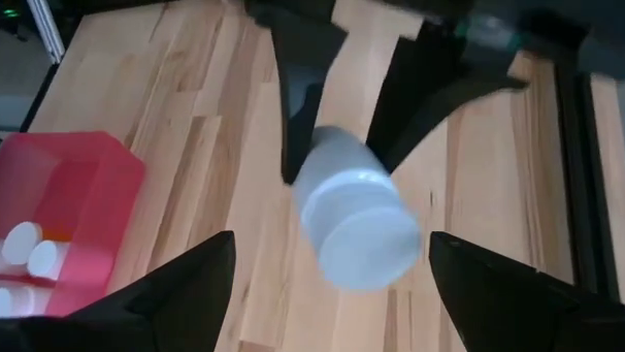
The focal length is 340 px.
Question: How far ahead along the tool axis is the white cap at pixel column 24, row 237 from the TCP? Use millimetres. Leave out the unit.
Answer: 217

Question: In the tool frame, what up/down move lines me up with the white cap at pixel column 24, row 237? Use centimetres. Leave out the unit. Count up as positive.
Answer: -12.1

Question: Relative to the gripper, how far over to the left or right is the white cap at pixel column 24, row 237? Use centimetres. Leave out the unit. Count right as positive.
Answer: -31.4

